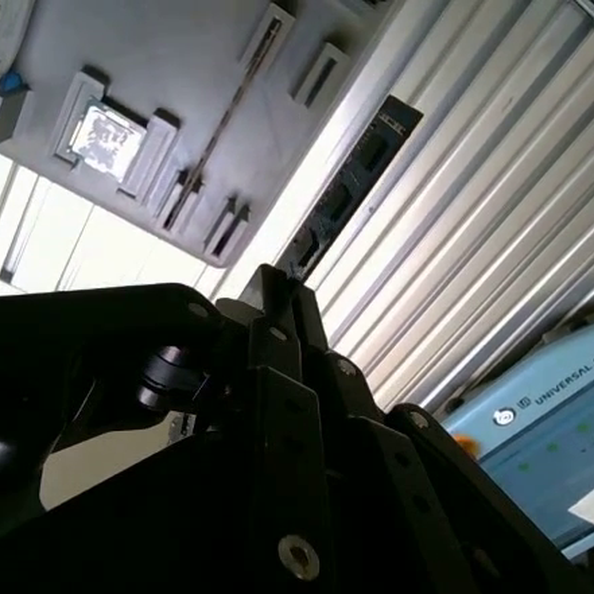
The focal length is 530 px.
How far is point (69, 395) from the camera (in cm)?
8.3
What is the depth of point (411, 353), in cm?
42.0
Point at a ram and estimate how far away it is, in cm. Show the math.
Location: (356, 177)
Opposite edges: (292, 273), (406, 104)
Size in the image = √((406 - 292)² + (273 - 104)²) = 204 px
Real size ≈ 5.4 cm
Depth = focal length × real size / size in the image = 530 × 5.4 / 204 = 14.0 cm
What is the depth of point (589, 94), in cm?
32.1
